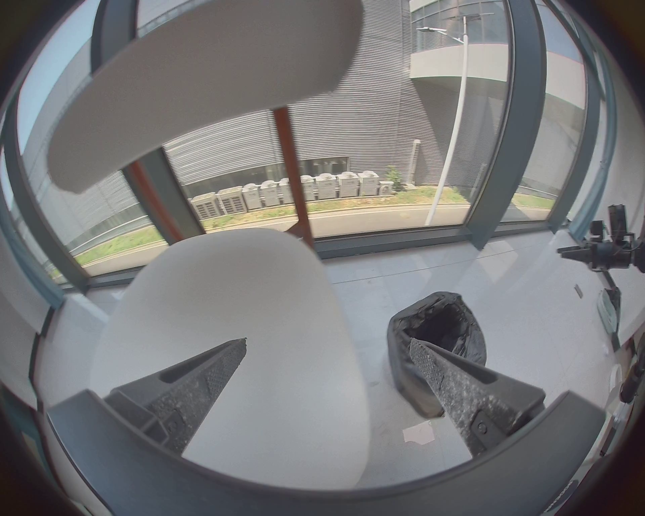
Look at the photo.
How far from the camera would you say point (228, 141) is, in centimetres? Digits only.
48.2
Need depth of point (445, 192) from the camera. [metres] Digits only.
0.729
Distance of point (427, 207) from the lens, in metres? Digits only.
0.787
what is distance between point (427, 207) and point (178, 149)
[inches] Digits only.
43.5
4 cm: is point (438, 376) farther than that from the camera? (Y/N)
Y
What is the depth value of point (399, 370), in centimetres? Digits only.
31.8
